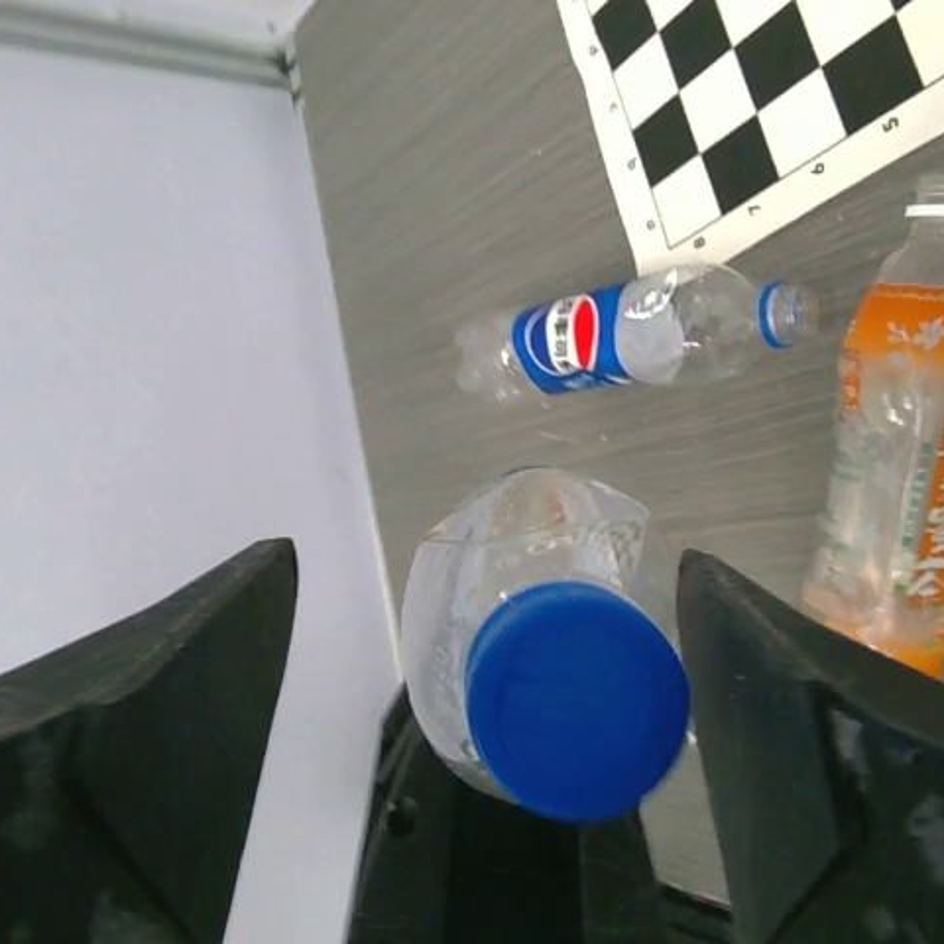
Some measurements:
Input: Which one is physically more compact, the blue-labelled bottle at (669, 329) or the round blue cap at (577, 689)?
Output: The round blue cap.
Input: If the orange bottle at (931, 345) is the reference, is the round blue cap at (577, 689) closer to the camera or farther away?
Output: Closer.
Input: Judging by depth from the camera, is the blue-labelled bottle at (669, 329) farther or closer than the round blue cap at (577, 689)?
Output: Farther.
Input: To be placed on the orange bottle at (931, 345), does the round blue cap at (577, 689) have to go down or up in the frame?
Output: Up.
